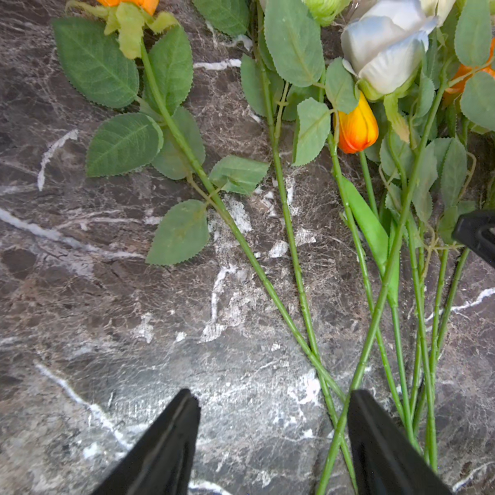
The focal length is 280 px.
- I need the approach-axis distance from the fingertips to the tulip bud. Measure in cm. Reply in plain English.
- That'd be 17.4 cm.
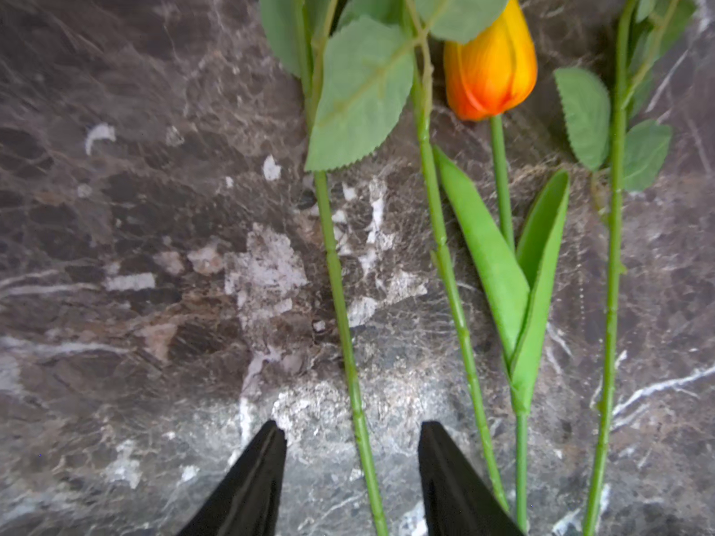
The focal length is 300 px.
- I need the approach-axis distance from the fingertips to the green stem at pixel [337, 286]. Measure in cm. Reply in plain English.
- That'd be 4.5 cm.
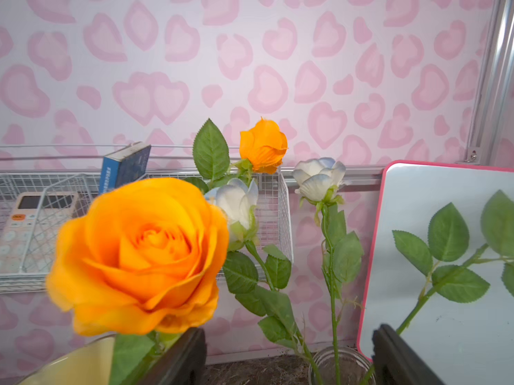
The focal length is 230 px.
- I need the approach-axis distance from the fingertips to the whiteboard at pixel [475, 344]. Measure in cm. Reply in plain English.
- That'd be 17.8 cm.
